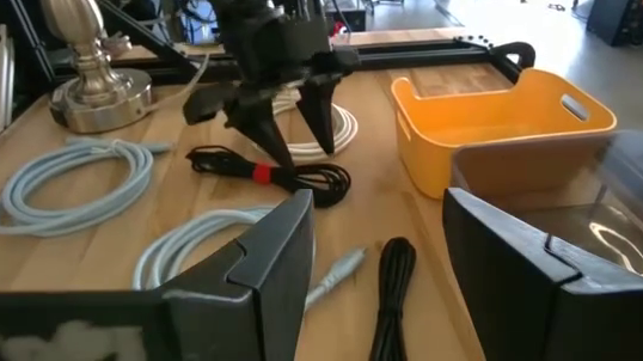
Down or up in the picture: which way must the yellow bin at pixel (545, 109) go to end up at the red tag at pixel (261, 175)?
Down.
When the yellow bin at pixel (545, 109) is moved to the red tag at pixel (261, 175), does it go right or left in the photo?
Left.
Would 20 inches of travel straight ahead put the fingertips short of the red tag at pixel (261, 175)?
No.
